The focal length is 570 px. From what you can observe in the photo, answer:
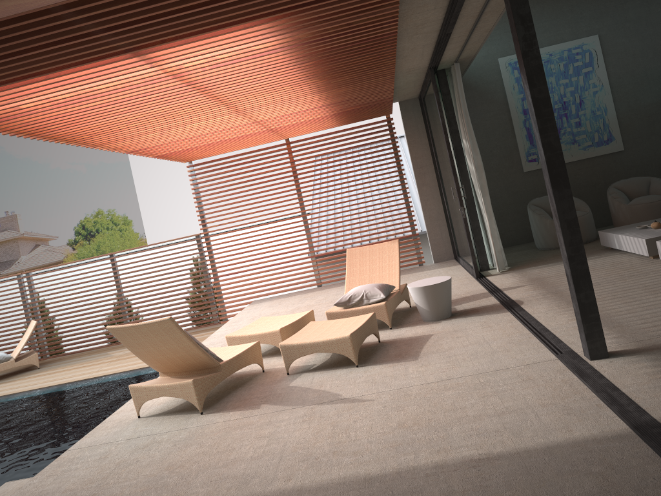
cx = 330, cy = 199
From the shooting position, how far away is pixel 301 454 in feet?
11.0

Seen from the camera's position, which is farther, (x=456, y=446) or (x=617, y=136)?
(x=617, y=136)

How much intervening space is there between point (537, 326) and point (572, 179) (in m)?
5.88

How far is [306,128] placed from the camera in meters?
9.70

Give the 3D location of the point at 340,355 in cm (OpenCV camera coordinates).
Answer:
(9, 147, 539)

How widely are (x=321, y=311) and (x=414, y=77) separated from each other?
3610 millimetres

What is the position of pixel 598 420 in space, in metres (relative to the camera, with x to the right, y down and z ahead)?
(1.40, 1.15, 2.98)

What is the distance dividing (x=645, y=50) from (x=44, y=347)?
40.4ft

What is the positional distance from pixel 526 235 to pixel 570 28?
145 inches

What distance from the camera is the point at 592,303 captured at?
12.4 feet

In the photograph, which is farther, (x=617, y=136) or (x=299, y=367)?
(x=617, y=136)

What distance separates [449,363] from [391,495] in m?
1.86

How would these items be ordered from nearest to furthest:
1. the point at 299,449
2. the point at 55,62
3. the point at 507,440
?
the point at 507,440 < the point at 299,449 < the point at 55,62

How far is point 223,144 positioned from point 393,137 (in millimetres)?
3040

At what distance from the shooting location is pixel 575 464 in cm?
261

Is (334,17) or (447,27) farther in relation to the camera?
(447,27)

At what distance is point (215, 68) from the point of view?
504 cm

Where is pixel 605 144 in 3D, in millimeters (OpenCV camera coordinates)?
(4754, -953, 9874)

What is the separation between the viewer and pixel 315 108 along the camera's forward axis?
7.98 metres

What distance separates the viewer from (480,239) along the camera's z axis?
814cm

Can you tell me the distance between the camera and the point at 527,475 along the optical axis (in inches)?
102

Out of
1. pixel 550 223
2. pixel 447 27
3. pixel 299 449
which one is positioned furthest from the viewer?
pixel 550 223

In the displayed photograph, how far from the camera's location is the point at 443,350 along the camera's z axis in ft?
15.8
